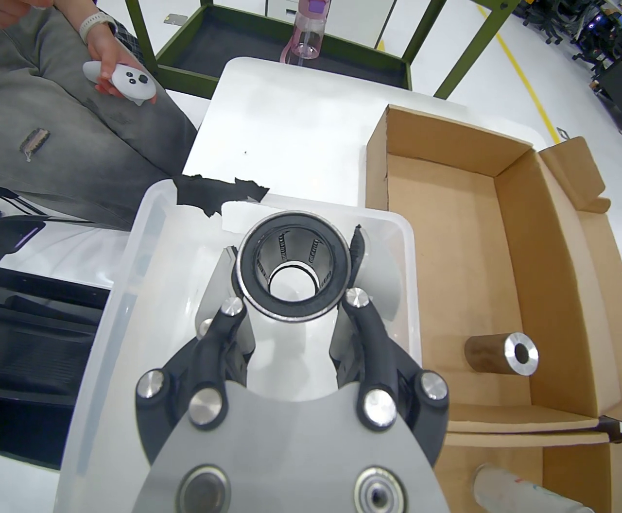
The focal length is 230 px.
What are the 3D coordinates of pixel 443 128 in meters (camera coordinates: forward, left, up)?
(0.281, -0.179, 0.153)

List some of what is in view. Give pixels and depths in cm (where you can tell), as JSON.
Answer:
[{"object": "ring-ended metal bearing sleeve", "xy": [293, 264]}, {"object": "pink bottle", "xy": [306, 28], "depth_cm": 52.2}, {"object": "clear plastic bin", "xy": [120, 272]}]

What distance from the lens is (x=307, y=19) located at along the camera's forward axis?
0.498 metres

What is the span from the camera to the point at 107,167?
0.421 metres

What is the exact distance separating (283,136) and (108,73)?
1.107 ft

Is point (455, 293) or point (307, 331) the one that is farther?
point (455, 293)

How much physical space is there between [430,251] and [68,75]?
66.8cm

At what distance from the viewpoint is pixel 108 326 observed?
0.132 meters

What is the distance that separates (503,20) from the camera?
31.8cm

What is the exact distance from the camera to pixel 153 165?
19.67 inches

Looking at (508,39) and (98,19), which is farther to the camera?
(508,39)

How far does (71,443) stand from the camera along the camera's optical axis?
0.108 meters

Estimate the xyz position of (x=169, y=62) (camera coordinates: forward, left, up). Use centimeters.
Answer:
(56.8, 33.7, 48.0)

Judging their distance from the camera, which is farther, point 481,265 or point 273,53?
point 273,53

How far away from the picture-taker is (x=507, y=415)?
188 millimetres

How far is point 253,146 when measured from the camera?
31.2 cm

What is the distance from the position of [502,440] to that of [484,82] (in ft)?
7.763

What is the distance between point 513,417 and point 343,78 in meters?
0.493
